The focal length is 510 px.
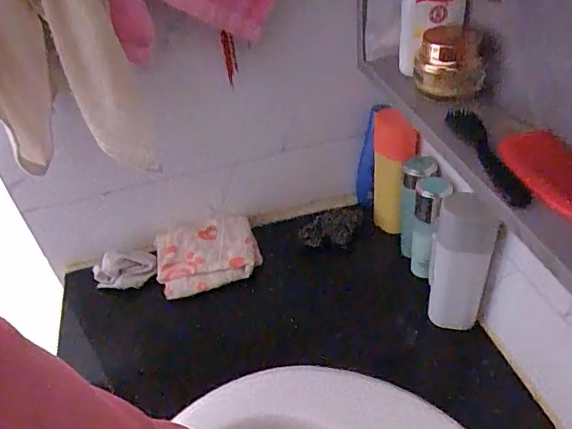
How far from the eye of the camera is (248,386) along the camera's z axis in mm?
611

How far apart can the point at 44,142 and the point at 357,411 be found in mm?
487

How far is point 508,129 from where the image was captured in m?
0.444

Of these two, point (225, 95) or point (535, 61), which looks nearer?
point (535, 61)

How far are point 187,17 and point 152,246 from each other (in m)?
0.379

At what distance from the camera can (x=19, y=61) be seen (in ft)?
1.720

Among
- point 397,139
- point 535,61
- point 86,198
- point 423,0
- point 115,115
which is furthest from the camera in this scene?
point 86,198

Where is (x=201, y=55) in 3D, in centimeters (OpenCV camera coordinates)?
(-10.8, -20.4, 65.4)

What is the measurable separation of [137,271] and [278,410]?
325 mm

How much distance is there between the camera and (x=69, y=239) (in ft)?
2.677

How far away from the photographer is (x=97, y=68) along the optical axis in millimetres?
518

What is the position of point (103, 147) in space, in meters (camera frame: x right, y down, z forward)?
(-0.198, -0.073, 0.553)

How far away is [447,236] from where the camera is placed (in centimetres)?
60.2

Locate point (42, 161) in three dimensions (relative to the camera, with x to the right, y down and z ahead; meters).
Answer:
(-0.299, -0.065, 0.623)

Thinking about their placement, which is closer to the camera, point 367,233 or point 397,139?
point 397,139

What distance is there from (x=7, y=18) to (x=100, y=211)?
0.369 metres

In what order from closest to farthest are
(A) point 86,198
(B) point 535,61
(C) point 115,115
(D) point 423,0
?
1. (B) point 535,61
2. (D) point 423,0
3. (C) point 115,115
4. (A) point 86,198

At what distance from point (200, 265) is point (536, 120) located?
506mm

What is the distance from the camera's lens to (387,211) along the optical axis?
0.803 metres

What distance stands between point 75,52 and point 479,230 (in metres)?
0.463

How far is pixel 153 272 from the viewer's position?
784 mm

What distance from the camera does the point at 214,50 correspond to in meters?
0.646

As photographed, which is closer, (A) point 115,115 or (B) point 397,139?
(A) point 115,115
